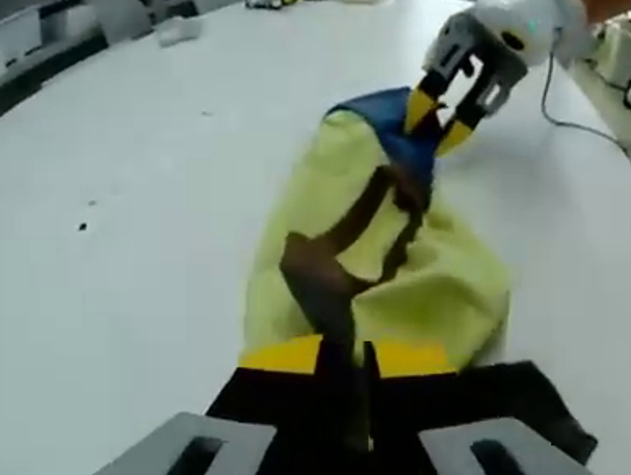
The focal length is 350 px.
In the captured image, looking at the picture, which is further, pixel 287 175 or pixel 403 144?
pixel 287 175

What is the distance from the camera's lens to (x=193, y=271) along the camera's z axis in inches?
9.78

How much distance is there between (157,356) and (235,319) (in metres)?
0.06

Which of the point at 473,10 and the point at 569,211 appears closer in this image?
the point at 473,10

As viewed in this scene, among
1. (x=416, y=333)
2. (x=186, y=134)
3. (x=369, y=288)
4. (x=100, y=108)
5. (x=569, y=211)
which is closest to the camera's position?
(x=416, y=333)

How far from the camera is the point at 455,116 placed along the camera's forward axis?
0.938 feet

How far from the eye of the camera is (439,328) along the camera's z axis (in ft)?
0.56

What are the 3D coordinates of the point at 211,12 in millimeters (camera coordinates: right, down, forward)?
(-416, -815, 1051)

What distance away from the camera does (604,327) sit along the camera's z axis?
0.19m

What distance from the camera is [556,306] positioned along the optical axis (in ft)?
0.69

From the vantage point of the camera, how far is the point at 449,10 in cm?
108.5

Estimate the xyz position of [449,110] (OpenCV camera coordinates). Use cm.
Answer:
(18.2, -17.1, 42.3)

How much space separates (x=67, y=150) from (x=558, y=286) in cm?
57.8

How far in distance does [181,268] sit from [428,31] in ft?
2.81

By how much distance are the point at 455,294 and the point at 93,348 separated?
235 millimetres

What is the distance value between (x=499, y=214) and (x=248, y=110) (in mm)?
332

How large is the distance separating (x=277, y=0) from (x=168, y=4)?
1.64m

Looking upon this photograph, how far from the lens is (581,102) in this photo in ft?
1.55

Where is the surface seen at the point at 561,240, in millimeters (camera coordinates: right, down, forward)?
(217, 11, 253)

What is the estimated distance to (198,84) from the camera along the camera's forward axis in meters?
0.51

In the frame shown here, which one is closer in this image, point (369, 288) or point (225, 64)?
point (369, 288)

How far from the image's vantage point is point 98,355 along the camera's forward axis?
196 mm

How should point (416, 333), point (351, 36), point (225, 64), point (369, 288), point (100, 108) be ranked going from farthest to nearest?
point (351, 36)
point (225, 64)
point (100, 108)
point (369, 288)
point (416, 333)
